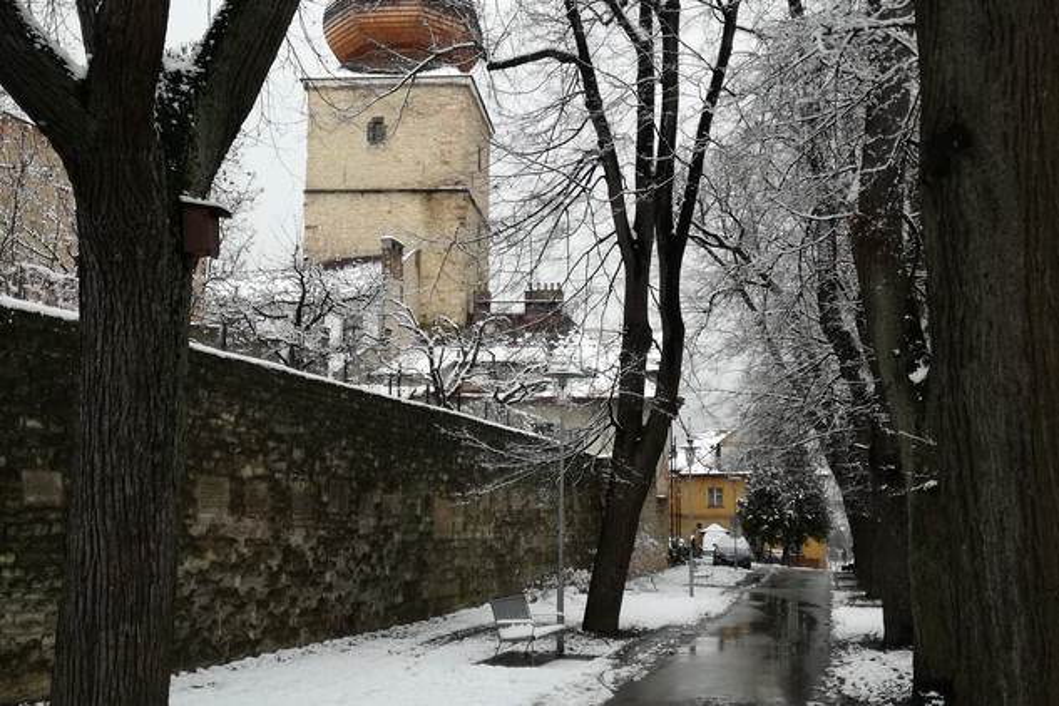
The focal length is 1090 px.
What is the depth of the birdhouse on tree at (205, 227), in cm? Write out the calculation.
Endpoints: (202, 199), (202, 258)
True size ≈ 28.0 cm
Size in pixels = 258 - 199 = 59 px
Depth = focal length · true size / size in pixels = 1090 · 28.0 / 59 = 517.3 cm
